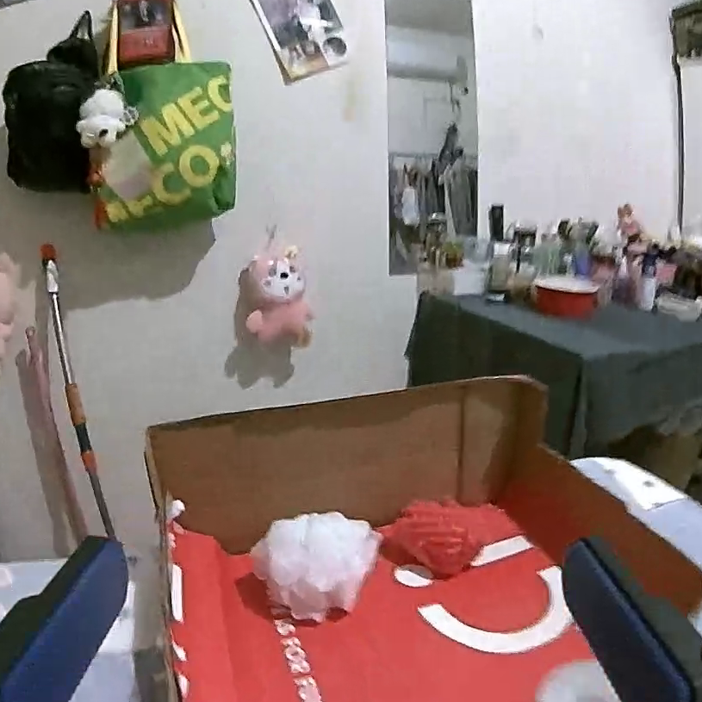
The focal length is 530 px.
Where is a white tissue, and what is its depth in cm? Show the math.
Position in the image: (315, 562)
Edge pixels: (262, 539), (361, 585)
Size in pixels = sqrt((361 - 262)^2 + (585 - 539)^2) = 109 px
Actual size ≈ 8.1 cm
Depth = focal length * actual size / size in pixels = 530 * 8.1 / 109 = 39.4 cm
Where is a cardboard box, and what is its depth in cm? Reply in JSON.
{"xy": [469, 442], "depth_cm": 49.6}
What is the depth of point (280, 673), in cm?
32.9
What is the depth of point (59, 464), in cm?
127.8
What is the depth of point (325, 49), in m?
1.186
